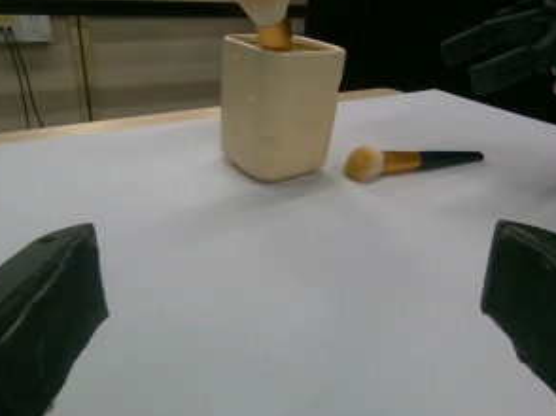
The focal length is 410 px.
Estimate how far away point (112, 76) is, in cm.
145.9
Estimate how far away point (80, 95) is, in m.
1.42
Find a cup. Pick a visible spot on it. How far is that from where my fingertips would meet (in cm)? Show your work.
Where the fingertips would meet: pixel (286, 239), depth ≈ 11.4 cm
Cup: pixel (277, 84), depth ≈ 30.7 cm
Forward = object depth − fingertip depth = 30.7 − 11.4 = 19.3 cm
Right of the fingertips ≈ 0.9 cm
Down from the fingertips ≈ -10.3 cm
Straight-line distance = √(forward² + right² + down²) = √(19.3² + 0.9² + (-10.3)²) = 21.9 cm
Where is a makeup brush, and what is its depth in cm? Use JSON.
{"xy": [275, 25], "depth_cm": 28.5}
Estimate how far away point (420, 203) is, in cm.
34.7
